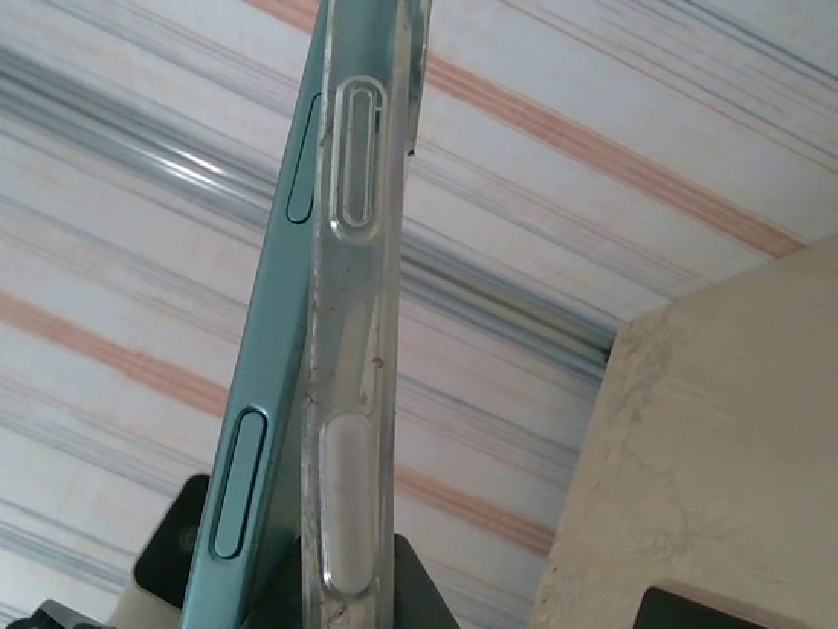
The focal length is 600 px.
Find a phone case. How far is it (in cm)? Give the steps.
Position in the image: (374, 37)
Edges: (307, 362), (395, 367)
Apparent size = sqrt((395 - 307)**2 + (367 - 362)**2) = 88 px
True size ~ 1.1 cm
Distance from the camera = focal length * true size / apparent size = 600 * 1.1 / 88 = 7.5 cm
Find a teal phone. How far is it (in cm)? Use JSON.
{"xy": [249, 525], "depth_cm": 8.4}
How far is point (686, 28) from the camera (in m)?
0.36
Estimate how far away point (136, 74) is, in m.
0.64
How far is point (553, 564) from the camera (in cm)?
64.8
